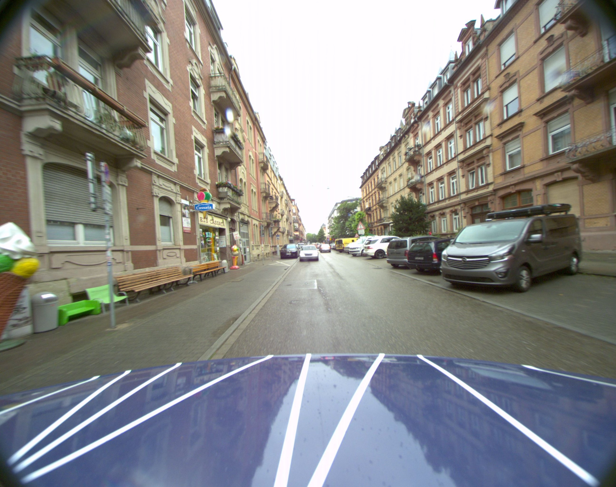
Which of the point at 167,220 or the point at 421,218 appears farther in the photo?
the point at 421,218

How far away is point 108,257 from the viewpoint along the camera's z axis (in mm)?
6103

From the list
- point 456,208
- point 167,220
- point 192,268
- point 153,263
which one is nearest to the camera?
point 153,263

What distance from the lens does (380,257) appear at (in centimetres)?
1762

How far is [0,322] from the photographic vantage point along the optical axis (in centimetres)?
344

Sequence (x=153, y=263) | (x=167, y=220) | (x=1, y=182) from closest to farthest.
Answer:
(x=1, y=182) < (x=153, y=263) < (x=167, y=220)

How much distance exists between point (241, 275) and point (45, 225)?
7.97m

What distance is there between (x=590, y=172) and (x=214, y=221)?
775 inches

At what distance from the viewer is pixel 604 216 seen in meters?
10.5

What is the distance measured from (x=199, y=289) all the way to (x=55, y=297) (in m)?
4.20

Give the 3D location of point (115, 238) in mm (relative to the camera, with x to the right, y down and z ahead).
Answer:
(-5780, -228, 6445)

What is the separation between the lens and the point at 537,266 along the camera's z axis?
5716mm

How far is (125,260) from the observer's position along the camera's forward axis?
6.63 metres

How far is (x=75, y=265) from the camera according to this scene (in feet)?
17.2

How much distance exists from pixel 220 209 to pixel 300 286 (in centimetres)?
832

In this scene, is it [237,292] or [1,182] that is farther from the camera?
[237,292]

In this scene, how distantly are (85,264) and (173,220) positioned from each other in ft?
13.3

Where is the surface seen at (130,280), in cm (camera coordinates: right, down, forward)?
(-539, 104, 652)

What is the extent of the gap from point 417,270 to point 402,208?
1820cm

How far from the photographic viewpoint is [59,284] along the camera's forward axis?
4.86 m

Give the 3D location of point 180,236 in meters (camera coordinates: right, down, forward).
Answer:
(-5.86, -0.41, 9.84)

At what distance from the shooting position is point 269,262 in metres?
20.1

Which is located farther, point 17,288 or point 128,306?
point 128,306
